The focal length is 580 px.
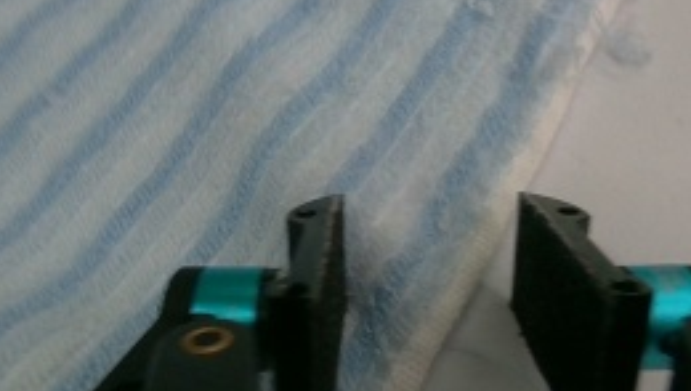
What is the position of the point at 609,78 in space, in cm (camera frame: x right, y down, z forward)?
(6.0, -2.6, 12.9)

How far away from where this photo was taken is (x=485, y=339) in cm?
10.4

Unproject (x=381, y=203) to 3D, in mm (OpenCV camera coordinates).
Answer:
(8, 2, 119)

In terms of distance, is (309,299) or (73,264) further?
(73,264)

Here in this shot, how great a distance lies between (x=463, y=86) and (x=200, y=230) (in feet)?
0.22

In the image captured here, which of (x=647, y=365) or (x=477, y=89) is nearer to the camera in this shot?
(x=647, y=365)

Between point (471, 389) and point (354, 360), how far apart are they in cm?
2.2

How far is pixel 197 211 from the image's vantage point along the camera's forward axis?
122 millimetres

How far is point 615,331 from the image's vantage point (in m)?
0.06

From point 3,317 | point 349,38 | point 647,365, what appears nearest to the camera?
point 647,365

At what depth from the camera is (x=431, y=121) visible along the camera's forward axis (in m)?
0.13

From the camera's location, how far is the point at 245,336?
68 mm

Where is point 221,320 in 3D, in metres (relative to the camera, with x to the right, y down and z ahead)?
(-0.015, 0.016, 0.072)

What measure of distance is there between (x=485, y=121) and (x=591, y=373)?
0.07 meters

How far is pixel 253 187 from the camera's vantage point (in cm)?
12.4

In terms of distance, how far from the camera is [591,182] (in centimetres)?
11.7

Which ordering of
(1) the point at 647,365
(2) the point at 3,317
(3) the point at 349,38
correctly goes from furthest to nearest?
1. (3) the point at 349,38
2. (2) the point at 3,317
3. (1) the point at 647,365

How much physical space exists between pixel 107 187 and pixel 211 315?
64 millimetres

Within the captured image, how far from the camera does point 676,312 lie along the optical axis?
6.7 centimetres

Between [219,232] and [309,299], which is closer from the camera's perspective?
[309,299]

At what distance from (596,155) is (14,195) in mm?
125

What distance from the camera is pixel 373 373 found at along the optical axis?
0.10m
